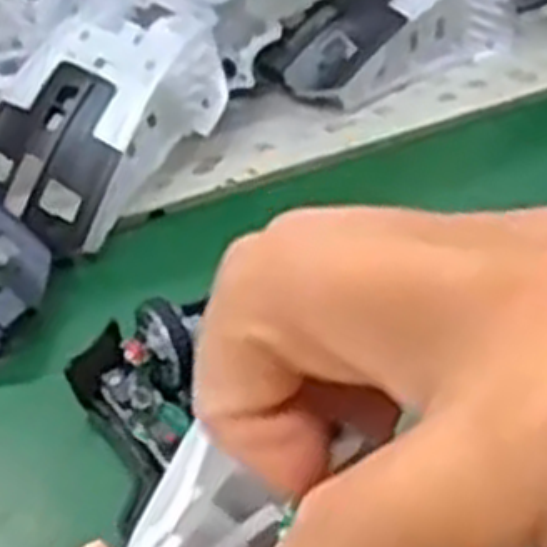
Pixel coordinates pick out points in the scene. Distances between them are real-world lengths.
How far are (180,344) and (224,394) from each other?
156 millimetres

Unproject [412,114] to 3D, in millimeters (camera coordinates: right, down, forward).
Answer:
(51, -60, 476)

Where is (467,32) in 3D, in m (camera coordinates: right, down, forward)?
(0.073, -0.092, 0.486)

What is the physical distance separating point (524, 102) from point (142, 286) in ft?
0.540

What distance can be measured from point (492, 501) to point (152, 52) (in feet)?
0.909

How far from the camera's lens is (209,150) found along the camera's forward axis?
1.494ft

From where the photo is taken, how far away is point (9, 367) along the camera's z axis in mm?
388

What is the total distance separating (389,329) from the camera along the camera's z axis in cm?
18.6

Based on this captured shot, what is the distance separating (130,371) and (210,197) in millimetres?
101

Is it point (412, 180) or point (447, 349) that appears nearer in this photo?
point (447, 349)

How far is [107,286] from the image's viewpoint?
0.414m

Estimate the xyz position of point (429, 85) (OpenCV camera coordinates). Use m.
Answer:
(0.058, -0.071, 0.482)

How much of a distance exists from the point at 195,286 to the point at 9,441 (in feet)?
0.270

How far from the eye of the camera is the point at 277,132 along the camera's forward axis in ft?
1.518

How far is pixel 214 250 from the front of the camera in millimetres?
421

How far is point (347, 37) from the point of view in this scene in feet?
1.526

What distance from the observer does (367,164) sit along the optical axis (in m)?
0.456

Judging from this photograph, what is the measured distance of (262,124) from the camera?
0.466 m

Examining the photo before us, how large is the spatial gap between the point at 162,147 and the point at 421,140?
0.098 meters

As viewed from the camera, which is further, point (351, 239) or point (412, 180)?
point (412, 180)
